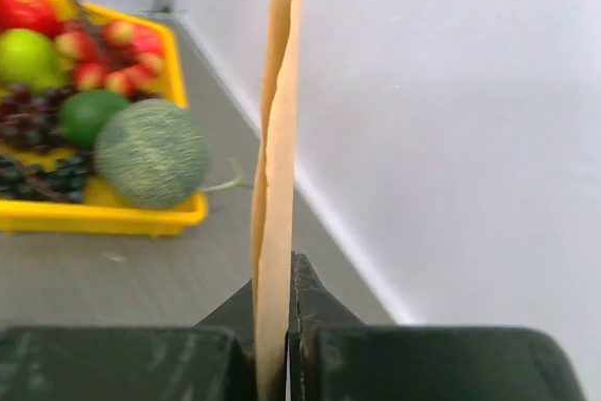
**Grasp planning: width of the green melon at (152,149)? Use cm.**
11.2 cm

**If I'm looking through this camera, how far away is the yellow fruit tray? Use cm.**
42.6 cm

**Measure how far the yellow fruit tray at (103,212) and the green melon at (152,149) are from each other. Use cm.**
8.8 cm

